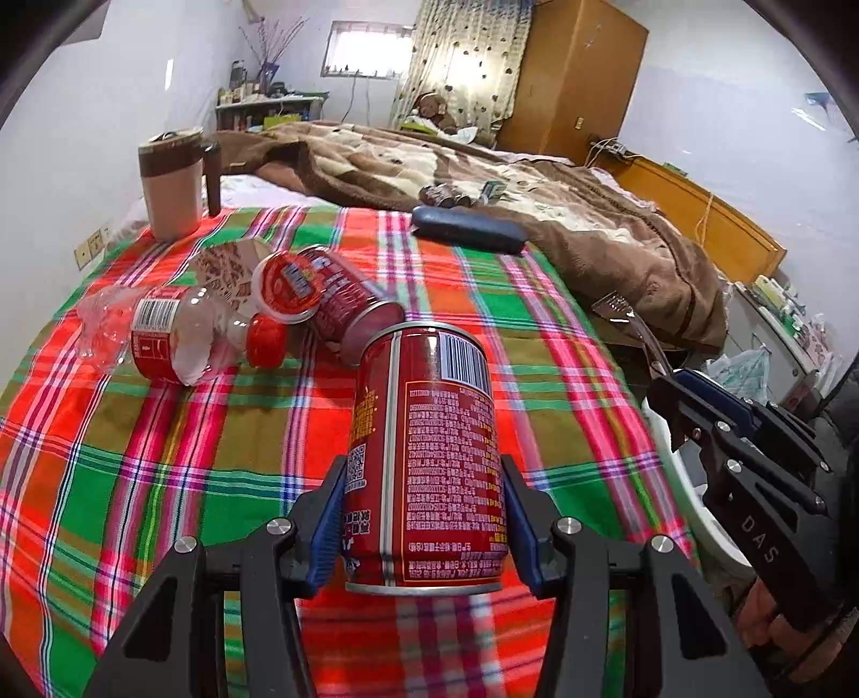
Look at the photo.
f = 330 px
Grasp planning: width of the red drink can @ (424,524)? Tell me briefly. roughly 45mm
The red drink can @ (424,524) and the brown mug @ (174,214): which one is nearer to the camera? Answer in a sentence. The nearer one is the red drink can.
